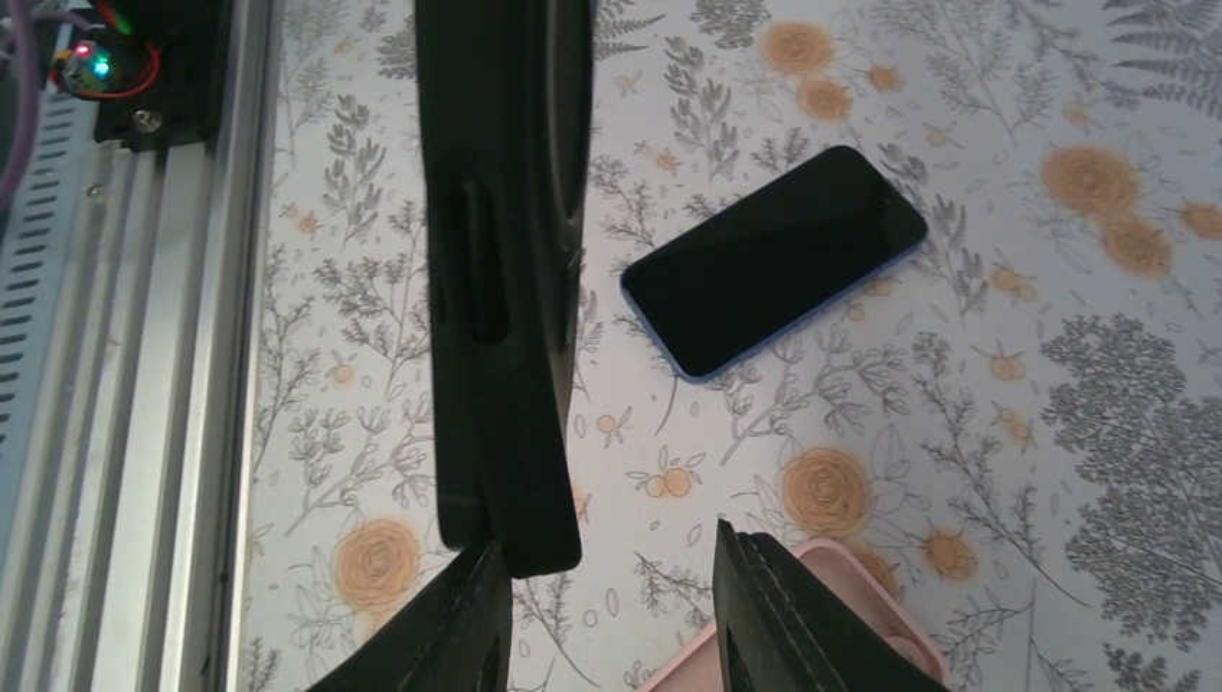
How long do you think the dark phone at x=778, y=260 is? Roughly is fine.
148 millimeters
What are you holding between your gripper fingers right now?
Nothing, the fingers are apart.
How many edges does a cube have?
12 edges
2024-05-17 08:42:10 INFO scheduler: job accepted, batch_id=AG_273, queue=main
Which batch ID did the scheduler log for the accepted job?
AG_273
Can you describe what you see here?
A phone with a black screen lies on a floral-patterned surface, with part of a pink tray-like item at the bottom, a long black object reaching down from the top, and metal rails with small lights at the left.
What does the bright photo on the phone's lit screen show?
The phone's screen isn't lit; it is black and shows no photo.
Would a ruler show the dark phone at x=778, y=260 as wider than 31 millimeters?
yes
